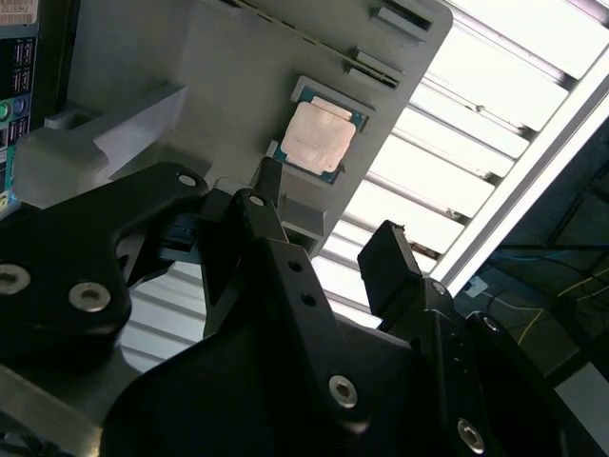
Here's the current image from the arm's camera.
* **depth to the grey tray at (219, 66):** 25.1 cm.
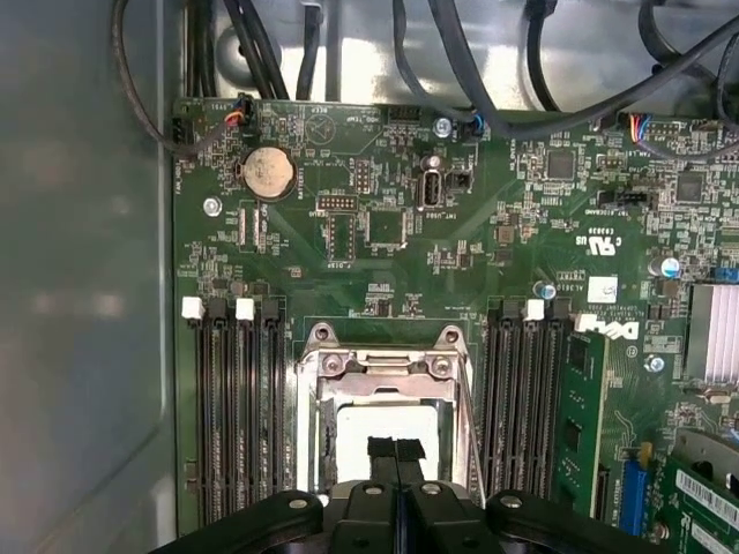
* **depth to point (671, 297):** 20.0 cm.
